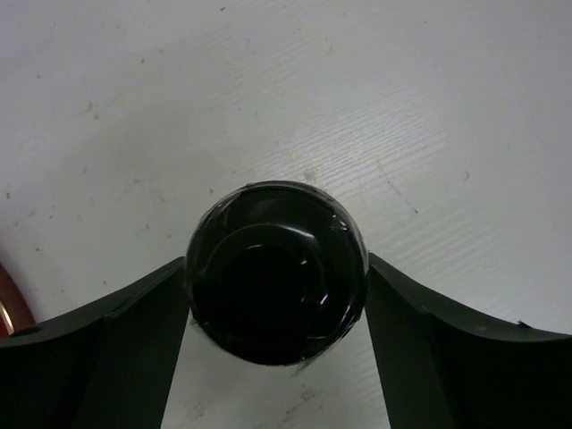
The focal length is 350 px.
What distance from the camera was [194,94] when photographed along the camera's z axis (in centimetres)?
22.3

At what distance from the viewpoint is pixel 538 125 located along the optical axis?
0.698 feet

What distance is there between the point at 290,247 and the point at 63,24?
238mm

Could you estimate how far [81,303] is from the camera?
0.714 ft

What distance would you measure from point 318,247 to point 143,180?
15.6 cm

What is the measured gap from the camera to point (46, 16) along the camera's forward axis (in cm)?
23.1

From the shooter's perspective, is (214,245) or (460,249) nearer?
(214,245)

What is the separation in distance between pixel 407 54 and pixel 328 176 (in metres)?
0.092

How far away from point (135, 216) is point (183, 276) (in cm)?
10.7

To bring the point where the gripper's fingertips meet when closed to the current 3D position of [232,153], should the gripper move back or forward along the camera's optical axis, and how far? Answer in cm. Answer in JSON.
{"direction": "forward", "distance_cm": 7.0}

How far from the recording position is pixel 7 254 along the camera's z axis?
0.727 ft

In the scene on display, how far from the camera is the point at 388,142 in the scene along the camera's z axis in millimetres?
216

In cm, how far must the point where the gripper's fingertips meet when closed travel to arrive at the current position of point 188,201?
9.5

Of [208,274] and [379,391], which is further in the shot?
[379,391]

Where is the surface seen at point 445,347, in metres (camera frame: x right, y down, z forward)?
(0.031, 0.025, 0.068)

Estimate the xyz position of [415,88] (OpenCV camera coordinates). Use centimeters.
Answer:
(7.9, -8.1, 21.7)

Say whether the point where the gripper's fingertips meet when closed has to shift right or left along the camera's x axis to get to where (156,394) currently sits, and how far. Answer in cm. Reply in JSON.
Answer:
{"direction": "left", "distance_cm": 3.6}

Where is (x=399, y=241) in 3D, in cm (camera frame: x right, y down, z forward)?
(6.7, 1.5, 21.2)

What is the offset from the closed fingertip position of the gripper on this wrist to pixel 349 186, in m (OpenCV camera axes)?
(0.043, -0.038, 0.066)

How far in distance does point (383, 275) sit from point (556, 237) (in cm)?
16.1

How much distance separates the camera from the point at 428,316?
0.264 ft

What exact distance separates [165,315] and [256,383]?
0.117m

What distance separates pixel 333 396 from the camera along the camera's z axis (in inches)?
8.18

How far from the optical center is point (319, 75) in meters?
0.220

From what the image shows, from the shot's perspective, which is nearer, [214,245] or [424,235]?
[214,245]
